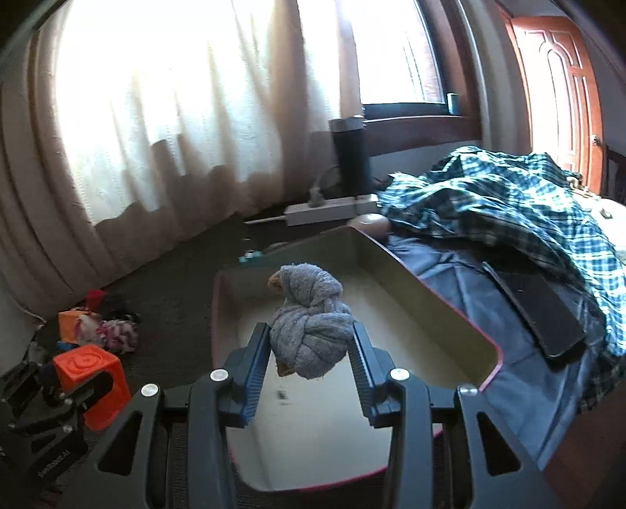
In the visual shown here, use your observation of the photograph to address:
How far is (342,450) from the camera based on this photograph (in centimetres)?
13.5

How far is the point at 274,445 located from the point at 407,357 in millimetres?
135

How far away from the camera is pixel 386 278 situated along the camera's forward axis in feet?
0.826

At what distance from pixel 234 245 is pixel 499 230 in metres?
0.451

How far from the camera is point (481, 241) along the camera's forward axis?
0.920 feet

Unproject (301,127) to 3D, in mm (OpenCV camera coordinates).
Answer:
(-14, -320, 483)

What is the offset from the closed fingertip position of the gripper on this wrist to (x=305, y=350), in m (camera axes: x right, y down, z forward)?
(-0.002, -0.002, -0.034)

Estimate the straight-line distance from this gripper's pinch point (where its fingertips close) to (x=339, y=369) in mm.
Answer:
90

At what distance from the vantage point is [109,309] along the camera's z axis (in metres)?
0.270

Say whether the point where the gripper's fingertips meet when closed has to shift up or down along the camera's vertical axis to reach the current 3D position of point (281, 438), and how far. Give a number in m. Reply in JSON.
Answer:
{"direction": "down", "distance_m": 0.097}

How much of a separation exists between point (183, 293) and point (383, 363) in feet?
1.182

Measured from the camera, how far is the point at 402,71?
2.237 ft

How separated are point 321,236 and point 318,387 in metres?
0.181

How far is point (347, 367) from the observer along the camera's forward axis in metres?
0.196

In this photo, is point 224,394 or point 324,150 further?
point 324,150

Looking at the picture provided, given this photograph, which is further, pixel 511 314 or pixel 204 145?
pixel 204 145

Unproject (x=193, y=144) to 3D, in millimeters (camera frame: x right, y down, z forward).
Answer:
(-256, -274, 443)

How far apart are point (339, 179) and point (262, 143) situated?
18.3 cm

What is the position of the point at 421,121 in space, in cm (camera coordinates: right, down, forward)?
(41.1, -52.7, 68.5)

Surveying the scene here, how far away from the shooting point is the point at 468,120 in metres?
0.741

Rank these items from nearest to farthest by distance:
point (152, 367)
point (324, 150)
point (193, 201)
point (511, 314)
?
1. point (511, 314)
2. point (152, 367)
3. point (193, 201)
4. point (324, 150)

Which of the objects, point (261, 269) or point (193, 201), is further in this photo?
point (193, 201)

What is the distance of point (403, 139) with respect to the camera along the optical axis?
27.01 inches

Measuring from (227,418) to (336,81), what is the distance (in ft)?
2.290

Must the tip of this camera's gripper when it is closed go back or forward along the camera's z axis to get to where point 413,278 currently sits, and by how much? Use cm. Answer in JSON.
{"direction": "forward", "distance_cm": 6.5}

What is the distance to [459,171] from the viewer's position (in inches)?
22.82

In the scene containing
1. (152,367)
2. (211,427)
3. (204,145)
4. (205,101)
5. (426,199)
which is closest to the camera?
(211,427)
